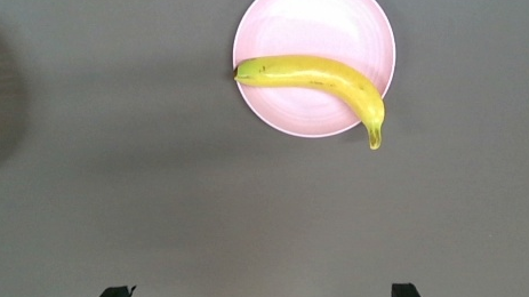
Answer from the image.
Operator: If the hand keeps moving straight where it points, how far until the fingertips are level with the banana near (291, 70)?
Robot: around 372 mm
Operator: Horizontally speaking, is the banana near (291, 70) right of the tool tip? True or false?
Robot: true
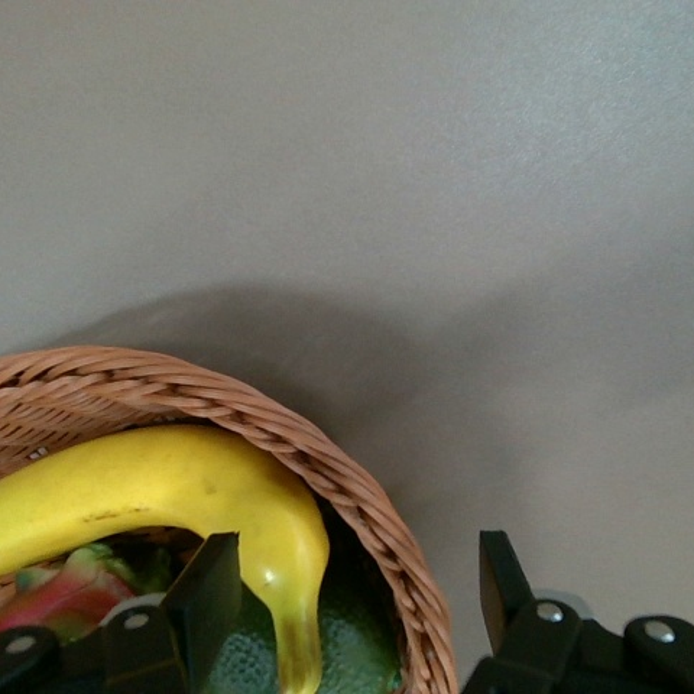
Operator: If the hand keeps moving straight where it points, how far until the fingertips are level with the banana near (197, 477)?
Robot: around 38 mm
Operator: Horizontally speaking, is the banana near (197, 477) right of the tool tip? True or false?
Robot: false
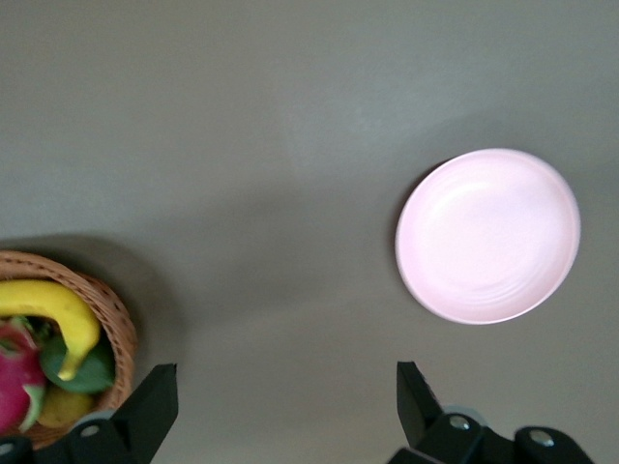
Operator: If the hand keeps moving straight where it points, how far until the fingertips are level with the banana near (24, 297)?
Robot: around 249 mm
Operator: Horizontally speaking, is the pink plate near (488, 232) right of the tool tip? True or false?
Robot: true
